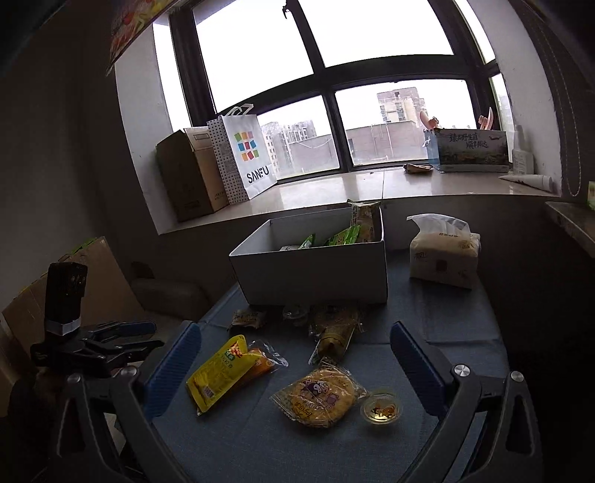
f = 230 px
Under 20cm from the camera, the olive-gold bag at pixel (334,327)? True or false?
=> False.
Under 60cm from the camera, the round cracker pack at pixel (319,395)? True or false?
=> True.
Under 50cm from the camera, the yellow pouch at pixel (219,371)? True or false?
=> True.
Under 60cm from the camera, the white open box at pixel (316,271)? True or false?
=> True.
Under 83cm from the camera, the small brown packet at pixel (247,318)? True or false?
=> True.
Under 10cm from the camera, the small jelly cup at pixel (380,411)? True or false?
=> False.
